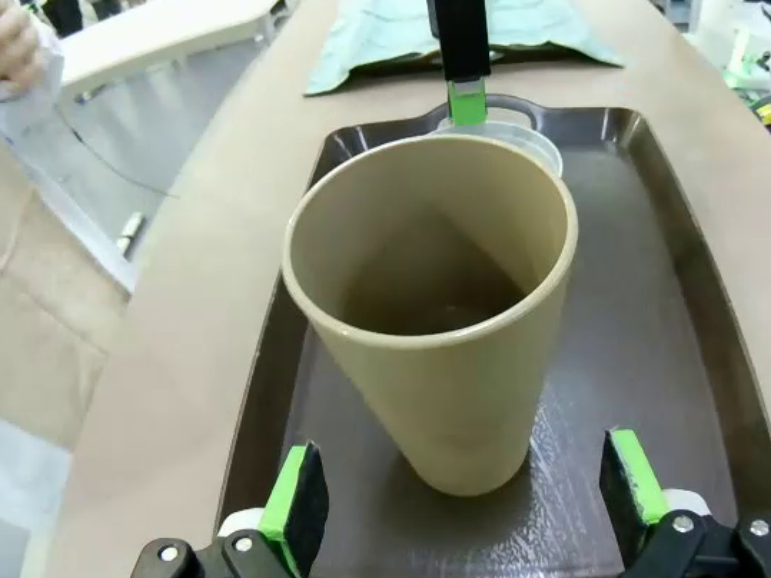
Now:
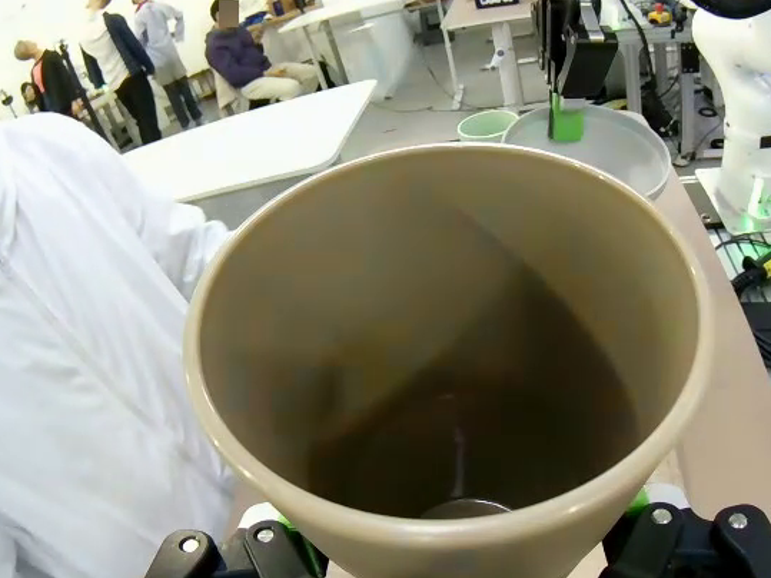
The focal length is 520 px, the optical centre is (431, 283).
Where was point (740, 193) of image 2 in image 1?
[720, 49]
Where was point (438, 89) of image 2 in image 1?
hidden
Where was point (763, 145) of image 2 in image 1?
out of view
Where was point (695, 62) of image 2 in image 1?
out of view
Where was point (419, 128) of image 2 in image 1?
hidden
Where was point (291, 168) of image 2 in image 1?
[217, 23]
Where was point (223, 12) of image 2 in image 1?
out of view
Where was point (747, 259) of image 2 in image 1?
hidden
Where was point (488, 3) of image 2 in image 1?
out of view
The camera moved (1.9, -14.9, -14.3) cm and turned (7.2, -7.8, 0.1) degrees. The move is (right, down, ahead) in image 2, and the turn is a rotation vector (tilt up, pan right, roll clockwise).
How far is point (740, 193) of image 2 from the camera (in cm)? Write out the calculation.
Same point in image 1: (720, 49)
Lens distortion: too large to triangulate
Depth ≈ 87.1 cm
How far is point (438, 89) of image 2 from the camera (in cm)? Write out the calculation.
Same point in image 1: hidden, so can't triangulate
Depth ≈ 389.1 cm
